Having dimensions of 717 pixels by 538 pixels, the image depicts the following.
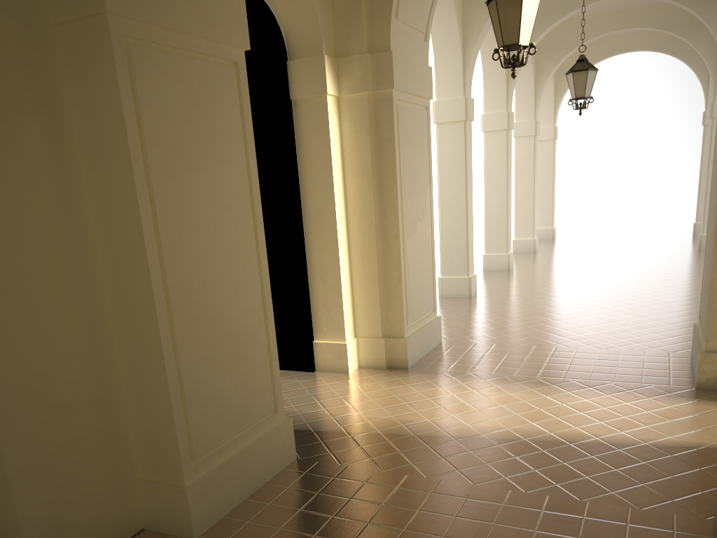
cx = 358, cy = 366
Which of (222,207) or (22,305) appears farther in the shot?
(222,207)

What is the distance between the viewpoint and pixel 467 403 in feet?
23.0

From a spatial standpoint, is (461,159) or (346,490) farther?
(461,159)

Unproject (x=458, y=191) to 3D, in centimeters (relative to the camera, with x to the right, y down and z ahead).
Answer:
(207, -363, 1271)

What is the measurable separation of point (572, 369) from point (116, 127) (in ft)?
20.1

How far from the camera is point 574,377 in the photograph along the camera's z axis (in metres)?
7.63

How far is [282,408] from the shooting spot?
225 inches

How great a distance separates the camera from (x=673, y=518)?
4461 millimetres

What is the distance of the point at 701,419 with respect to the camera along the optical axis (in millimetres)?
6123

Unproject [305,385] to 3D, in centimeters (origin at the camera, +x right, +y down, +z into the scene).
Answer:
(-70, 25, 808)

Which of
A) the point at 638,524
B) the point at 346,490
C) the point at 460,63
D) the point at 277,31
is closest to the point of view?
the point at 638,524

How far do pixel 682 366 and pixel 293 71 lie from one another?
6098 millimetres

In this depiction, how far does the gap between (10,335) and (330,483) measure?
2.77 m

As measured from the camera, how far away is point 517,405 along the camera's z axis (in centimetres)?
686

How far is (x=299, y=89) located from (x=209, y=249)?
390 centimetres

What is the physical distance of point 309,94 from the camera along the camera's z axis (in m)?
7.54

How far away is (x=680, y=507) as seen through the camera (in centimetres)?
460

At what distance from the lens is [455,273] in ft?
43.4

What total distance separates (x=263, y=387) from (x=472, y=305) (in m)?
7.71

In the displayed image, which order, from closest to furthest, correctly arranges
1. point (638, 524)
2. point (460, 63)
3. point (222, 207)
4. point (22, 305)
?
point (22, 305) < point (638, 524) < point (222, 207) < point (460, 63)

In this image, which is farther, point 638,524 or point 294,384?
point 294,384

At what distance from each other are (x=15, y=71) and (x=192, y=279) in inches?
64.2

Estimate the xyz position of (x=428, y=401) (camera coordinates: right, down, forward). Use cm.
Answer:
(82, 40, 719)
